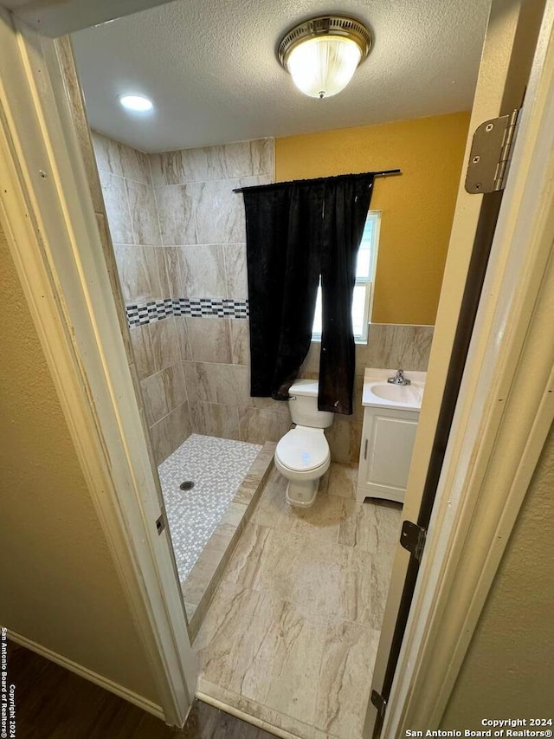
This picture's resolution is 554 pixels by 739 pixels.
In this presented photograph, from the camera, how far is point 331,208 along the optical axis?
1.81 metres

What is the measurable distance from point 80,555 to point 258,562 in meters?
1.09

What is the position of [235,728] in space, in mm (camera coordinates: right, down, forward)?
(-152, 1324, 1058)

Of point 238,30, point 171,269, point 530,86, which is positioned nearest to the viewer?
point 530,86

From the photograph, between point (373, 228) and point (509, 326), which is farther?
point (373, 228)

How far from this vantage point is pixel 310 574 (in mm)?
1570

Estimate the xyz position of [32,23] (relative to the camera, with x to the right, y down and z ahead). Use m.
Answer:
(-0.37, -0.52, 0.43)

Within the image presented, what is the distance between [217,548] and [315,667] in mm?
698

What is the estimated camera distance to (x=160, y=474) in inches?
90.5

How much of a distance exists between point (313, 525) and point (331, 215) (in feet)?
6.53

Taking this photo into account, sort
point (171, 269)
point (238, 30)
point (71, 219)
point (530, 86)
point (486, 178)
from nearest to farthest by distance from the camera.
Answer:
1. point (530, 86)
2. point (486, 178)
3. point (71, 219)
4. point (238, 30)
5. point (171, 269)

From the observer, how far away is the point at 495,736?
2.15ft

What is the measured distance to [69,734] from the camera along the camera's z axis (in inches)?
40.8

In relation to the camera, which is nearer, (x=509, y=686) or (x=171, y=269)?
(x=509, y=686)

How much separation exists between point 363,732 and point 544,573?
3.75 ft

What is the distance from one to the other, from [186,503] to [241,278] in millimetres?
1688

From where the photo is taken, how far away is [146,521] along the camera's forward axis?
2.51 feet

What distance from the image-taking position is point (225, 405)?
8.47ft

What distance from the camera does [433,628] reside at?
58 centimetres

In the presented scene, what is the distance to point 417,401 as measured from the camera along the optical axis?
1.79 m

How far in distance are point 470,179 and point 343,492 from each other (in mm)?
2069

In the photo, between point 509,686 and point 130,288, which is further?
point 130,288

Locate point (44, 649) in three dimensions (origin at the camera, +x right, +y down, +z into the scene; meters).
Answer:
(-0.98, 1.18, 1.21)
